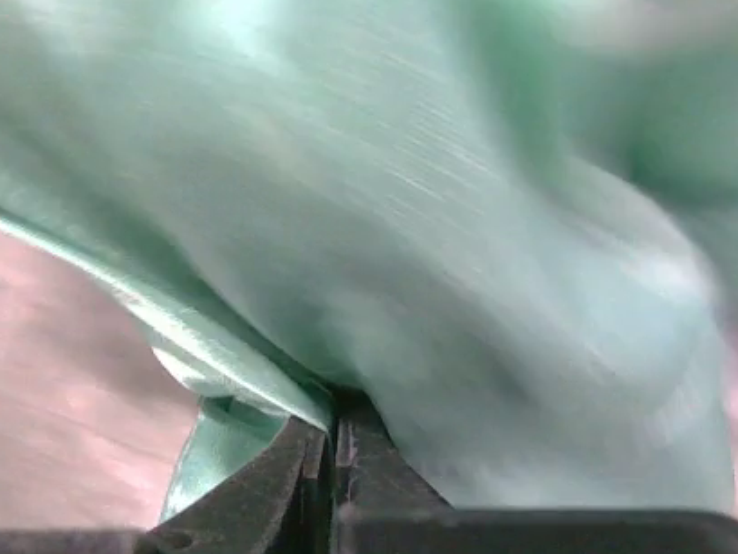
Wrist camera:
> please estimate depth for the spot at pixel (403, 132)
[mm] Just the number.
144
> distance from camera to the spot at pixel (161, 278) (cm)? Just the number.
15.4
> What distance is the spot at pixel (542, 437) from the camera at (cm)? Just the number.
14.5
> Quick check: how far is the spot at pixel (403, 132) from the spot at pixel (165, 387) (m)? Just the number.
0.078
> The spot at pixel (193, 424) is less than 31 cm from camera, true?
yep
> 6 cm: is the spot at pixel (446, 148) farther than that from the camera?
yep
